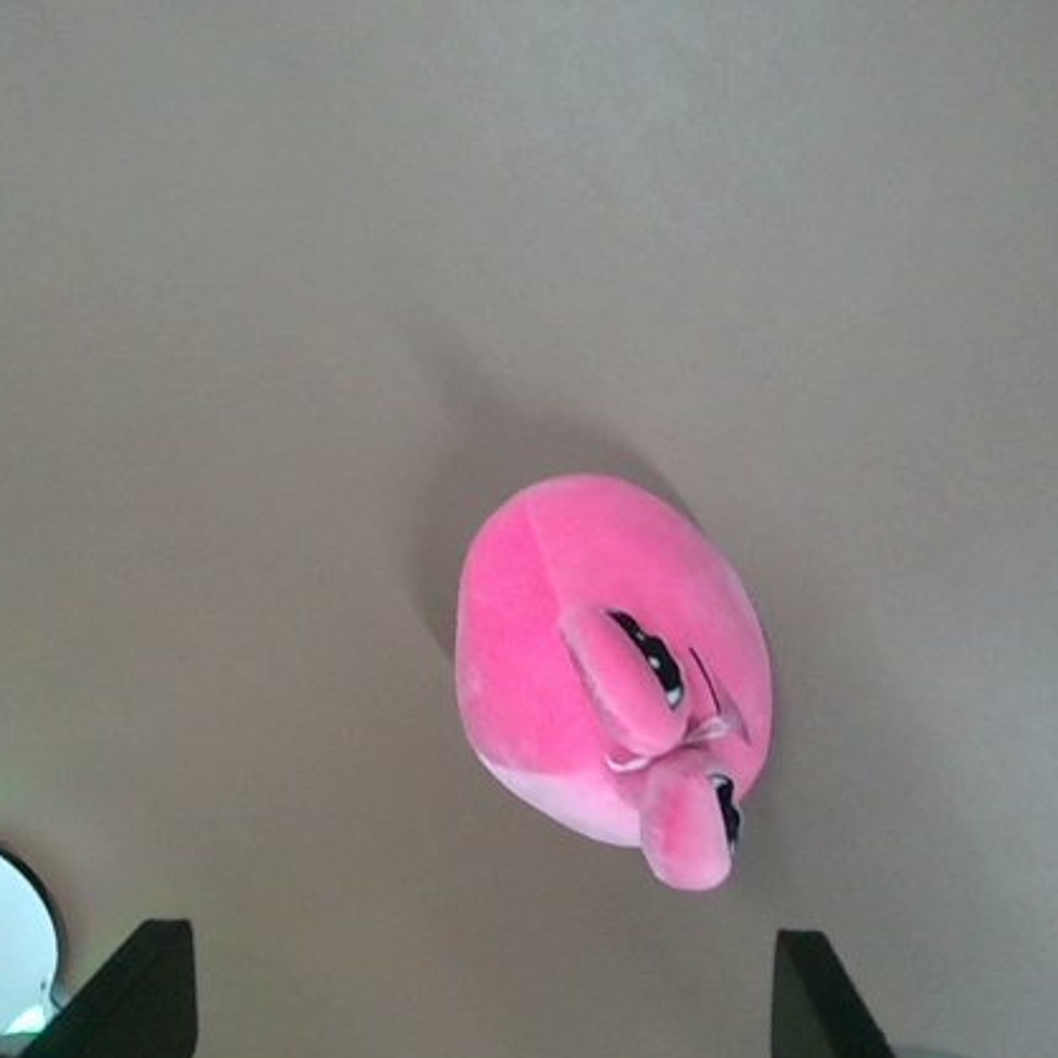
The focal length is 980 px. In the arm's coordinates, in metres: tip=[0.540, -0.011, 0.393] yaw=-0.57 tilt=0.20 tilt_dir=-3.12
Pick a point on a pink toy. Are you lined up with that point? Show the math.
Pink toy: pixel (608, 639)
Going straight down, the gripper lands at: (610, 678)
Gap right in the image ~ -0.002 m
Gap up in the image ~ 0.012 m
Image right, in the arm's axes = (cos(yaw), sin(yaw)) = (cos(-0.57), sin(-0.57)) = (0.842, -0.540)
Image up, in the arm's axes = (-sin(yaw), cos(yaw)) = (0.540, 0.842)
Move = gap right * image right + gap up * image up = -0.002 * (0.842, -0.540) + 0.012 * (0.540, 0.842) = (0.005, 0.011) m
Goal = tip + move = (0.540, -0.011) + (0.005, 0.011) = (0.545, 0.000) m
Length of the move = sqrt(0.005**2 + 0.011**2) = 0.012 m
Lined up (within 0.02 m)? 0.012 < 0.02, so yes
